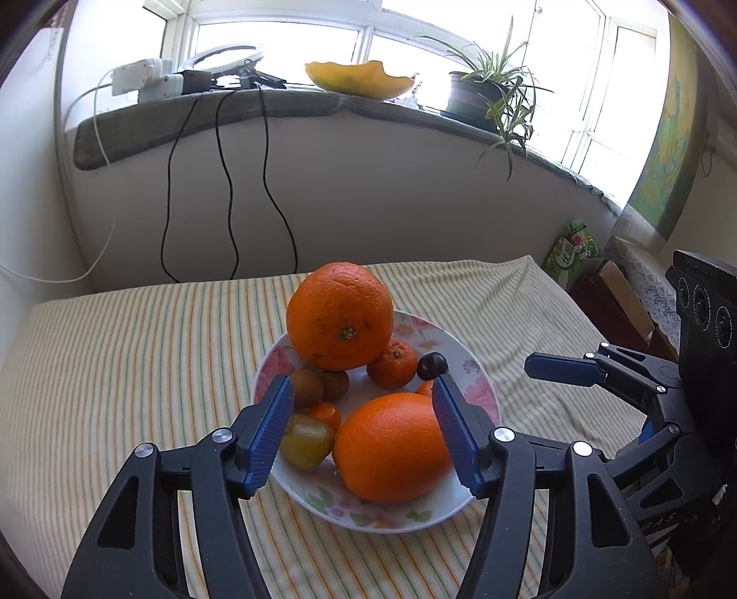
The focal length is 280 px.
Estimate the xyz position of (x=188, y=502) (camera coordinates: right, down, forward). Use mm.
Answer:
(-111, 125, 120)

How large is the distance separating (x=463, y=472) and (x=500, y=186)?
1.887ft

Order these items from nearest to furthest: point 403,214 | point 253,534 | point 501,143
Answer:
point 253,534 < point 501,143 < point 403,214

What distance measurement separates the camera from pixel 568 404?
0.224 metres

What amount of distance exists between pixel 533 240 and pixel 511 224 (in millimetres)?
123

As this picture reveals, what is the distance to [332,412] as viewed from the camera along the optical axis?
170 mm

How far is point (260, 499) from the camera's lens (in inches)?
5.36

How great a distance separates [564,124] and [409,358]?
1.997 metres

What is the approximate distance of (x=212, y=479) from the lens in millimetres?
53

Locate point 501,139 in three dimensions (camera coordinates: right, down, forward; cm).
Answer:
(26.2, -31.2, 41.9)

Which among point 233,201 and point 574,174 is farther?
point 574,174

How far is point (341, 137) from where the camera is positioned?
1.144 ft

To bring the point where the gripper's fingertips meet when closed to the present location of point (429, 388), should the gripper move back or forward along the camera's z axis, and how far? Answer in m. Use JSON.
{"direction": "forward", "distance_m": 0.054}

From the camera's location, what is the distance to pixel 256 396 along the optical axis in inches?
6.23

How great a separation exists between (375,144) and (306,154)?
0.105 meters

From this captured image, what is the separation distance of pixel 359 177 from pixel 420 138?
120 millimetres

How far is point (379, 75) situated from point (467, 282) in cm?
31.3

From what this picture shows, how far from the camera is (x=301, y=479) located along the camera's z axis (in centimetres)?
13.2

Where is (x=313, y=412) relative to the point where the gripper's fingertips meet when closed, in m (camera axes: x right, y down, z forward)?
(-0.031, 0.032, 0.036)

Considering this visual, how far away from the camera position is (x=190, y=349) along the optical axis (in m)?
0.203

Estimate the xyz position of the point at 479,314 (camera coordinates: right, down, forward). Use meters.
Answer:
(0.133, 0.011, 0.305)

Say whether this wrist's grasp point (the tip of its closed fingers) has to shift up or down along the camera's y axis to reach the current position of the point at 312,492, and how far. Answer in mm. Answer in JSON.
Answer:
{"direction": "down", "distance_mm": 67}

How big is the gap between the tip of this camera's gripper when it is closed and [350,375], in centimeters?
8.5

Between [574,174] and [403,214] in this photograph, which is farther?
[574,174]

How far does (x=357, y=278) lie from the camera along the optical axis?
0.167 meters

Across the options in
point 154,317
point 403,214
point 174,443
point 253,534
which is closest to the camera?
point 253,534

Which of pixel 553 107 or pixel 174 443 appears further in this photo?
pixel 553 107
